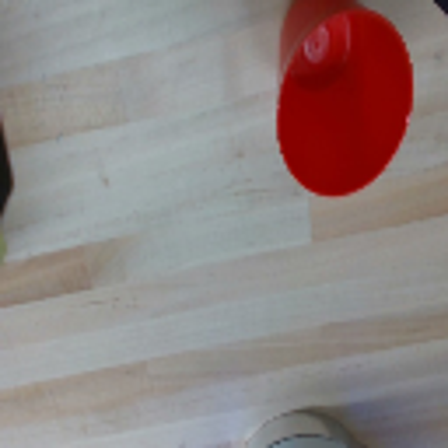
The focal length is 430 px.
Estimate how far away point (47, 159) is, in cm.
34.1
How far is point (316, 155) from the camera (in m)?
0.274
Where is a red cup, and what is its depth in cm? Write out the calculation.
Position in the image: (344, 99)
Edge pixels: (281, 98), (411, 98)
Size in pixels = 411 - 281 = 130 px
True size: about 8.6 cm
Distance = focal length * true size / size in pixels = 430 * 8.6 / 130 = 28.4 cm
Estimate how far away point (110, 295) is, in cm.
39.2
